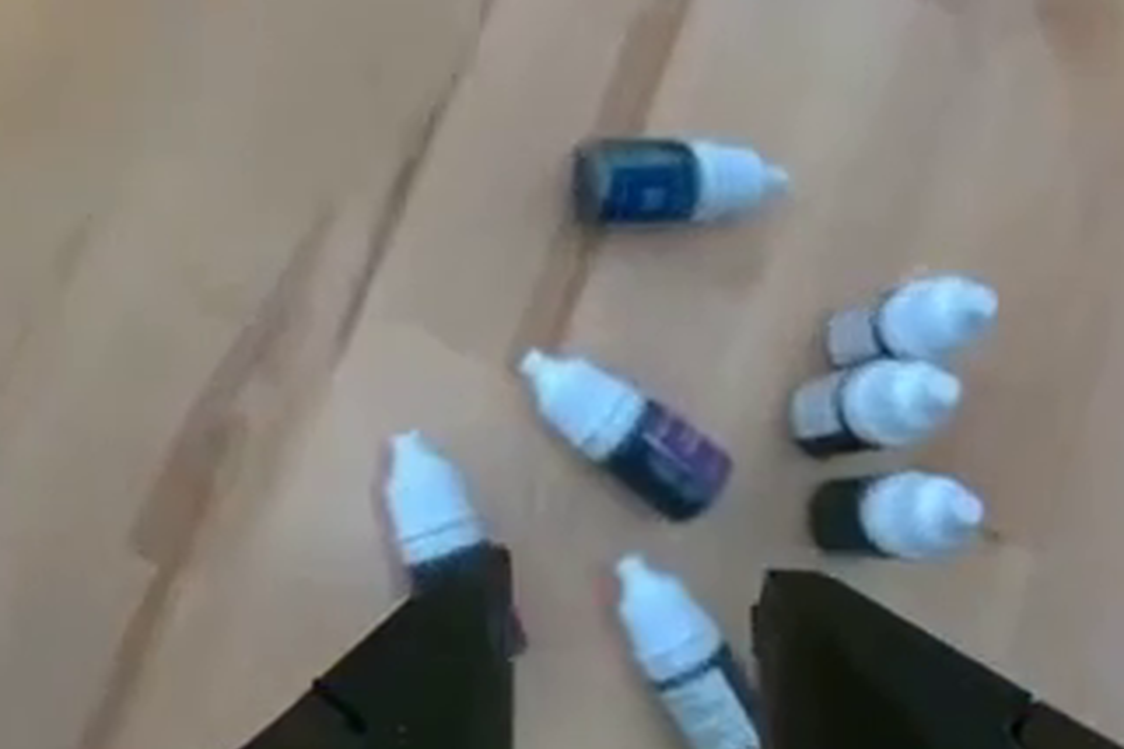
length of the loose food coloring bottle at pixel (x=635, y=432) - 4.9 centimeters
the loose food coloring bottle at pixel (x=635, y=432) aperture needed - 1.9 centimeters
